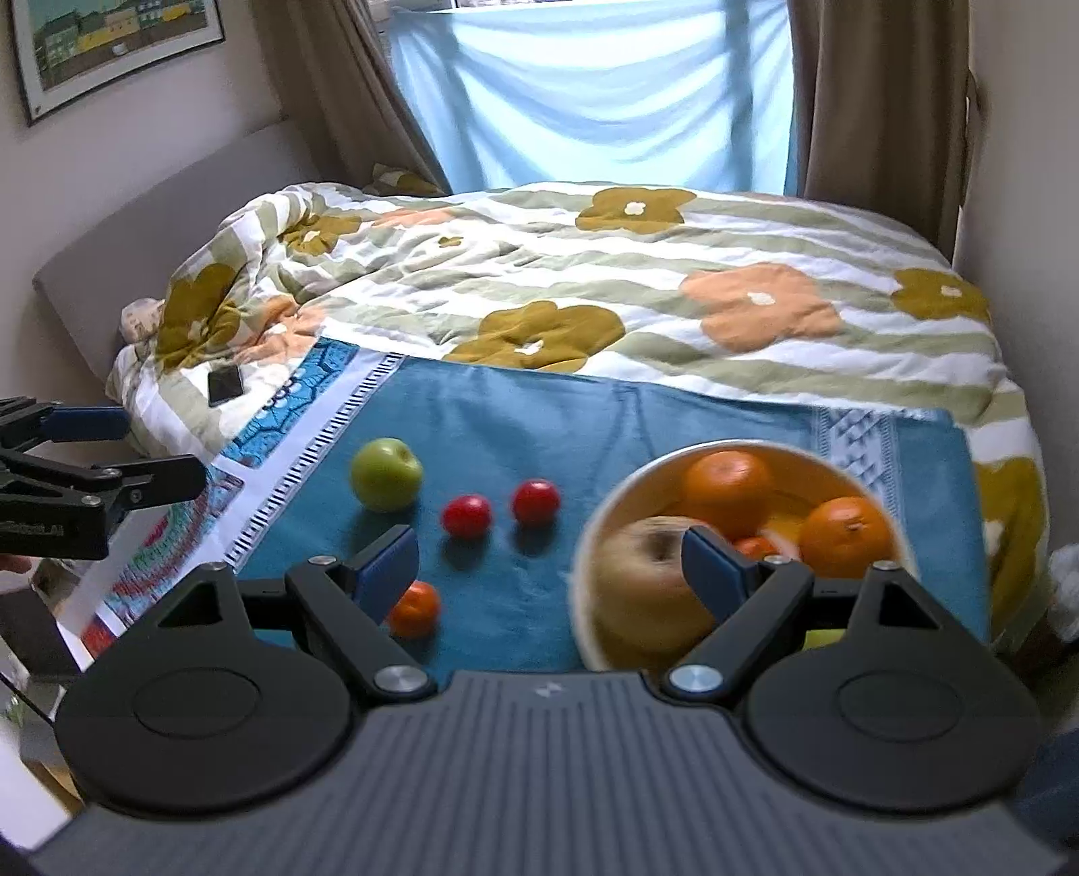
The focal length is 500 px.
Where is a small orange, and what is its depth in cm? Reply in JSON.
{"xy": [415, 608], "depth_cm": 27.2}
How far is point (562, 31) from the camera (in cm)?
120.6
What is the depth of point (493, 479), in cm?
37.2
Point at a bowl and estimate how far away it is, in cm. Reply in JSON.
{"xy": [903, 551], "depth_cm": 23.1}
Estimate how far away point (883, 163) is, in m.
1.017
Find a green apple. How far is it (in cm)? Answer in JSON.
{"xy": [386, 474], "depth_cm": 33.6}
